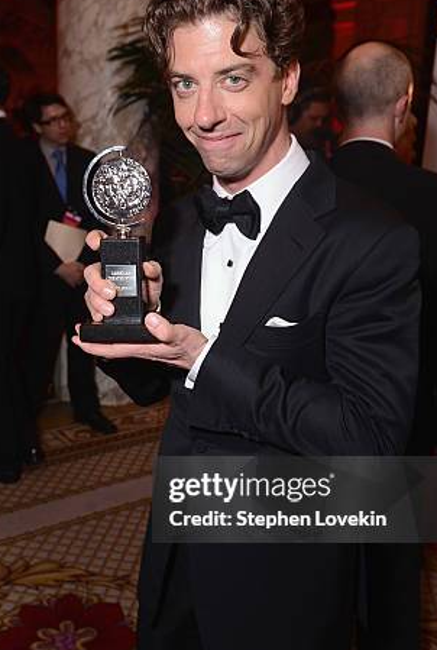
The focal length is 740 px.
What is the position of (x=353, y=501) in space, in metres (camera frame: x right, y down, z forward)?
(0.30, 0.39, 1.61)

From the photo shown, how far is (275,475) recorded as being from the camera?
155 centimetres

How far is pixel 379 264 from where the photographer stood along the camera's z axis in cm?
139

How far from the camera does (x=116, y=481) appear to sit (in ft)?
13.8

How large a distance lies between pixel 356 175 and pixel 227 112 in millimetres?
1071

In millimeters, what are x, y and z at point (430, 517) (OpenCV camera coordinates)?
(1081, 981, 3733)

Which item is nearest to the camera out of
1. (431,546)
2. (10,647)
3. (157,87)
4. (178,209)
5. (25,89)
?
(178,209)

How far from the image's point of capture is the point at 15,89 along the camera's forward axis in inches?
601

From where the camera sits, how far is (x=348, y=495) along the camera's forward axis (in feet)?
5.26

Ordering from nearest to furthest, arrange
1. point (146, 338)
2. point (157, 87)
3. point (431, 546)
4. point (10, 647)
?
point (146, 338)
point (10, 647)
point (431, 546)
point (157, 87)

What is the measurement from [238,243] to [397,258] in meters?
0.37

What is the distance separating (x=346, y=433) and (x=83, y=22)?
182 inches

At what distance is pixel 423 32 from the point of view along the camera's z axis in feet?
32.2

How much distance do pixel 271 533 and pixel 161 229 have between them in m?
0.77

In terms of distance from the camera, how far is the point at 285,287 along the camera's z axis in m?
1.45

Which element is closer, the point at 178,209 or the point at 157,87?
the point at 178,209

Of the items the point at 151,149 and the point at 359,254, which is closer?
the point at 359,254

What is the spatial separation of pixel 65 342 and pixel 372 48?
11.5 feet

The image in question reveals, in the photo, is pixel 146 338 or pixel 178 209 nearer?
pixel 146 338

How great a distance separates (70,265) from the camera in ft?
15.0

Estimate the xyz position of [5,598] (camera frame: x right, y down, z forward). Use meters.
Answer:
(-0.89, 1.14, 3.04)

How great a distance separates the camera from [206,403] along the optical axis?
1384mm

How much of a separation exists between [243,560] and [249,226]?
0.70 m
